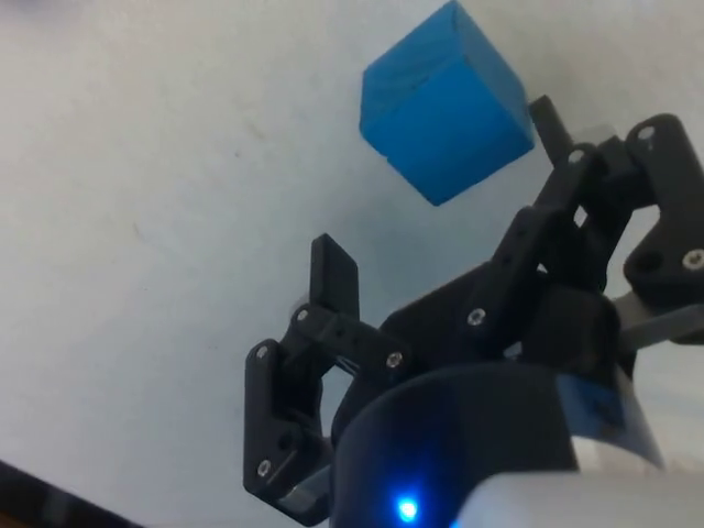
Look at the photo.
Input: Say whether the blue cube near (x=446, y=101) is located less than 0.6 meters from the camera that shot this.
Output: yes
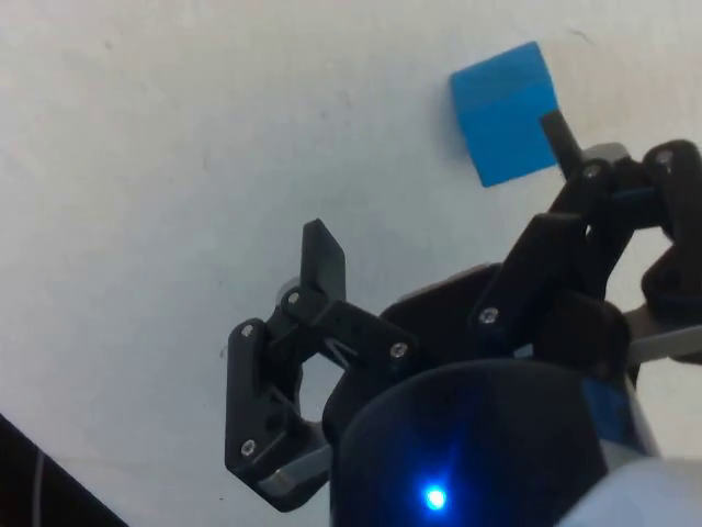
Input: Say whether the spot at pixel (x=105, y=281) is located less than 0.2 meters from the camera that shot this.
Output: no
